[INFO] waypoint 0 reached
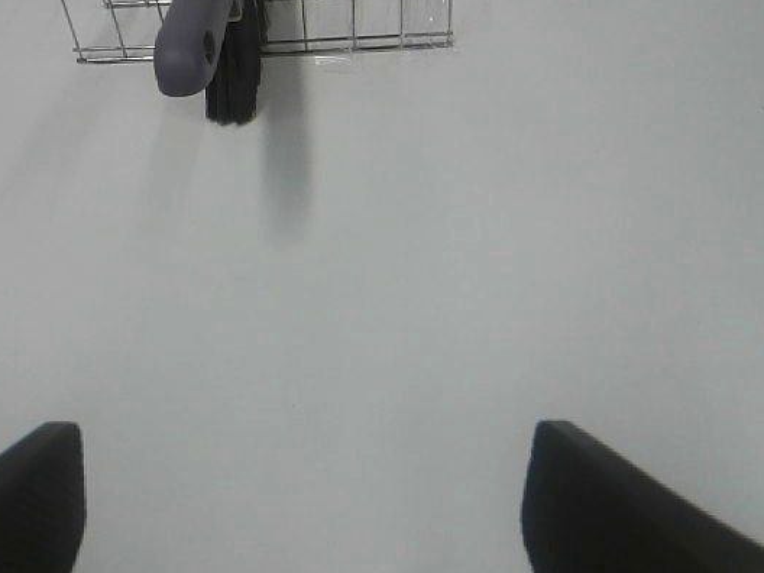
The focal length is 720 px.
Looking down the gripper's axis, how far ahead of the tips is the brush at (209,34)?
11.1 inches
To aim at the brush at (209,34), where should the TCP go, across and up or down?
1.6 inches to the left, 2.4 inches up
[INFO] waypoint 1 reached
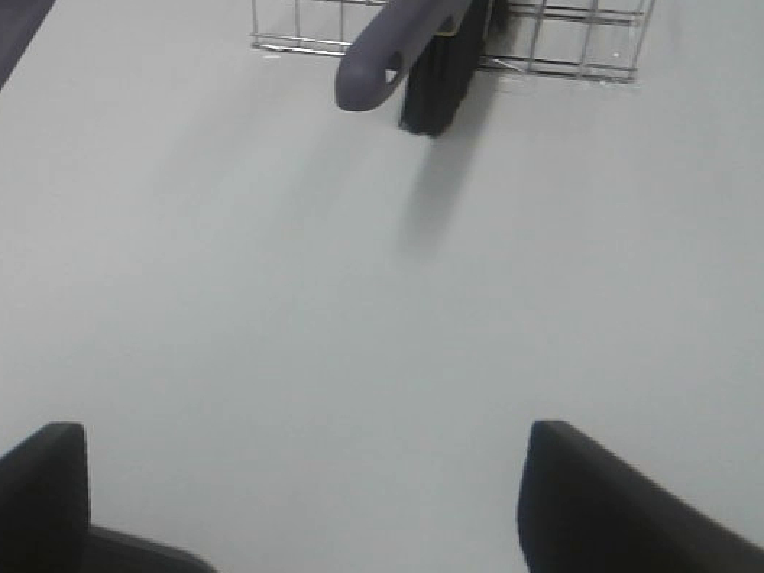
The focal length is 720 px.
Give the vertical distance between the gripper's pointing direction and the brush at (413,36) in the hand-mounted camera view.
2.3 inches up
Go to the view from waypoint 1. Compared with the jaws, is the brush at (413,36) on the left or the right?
Right
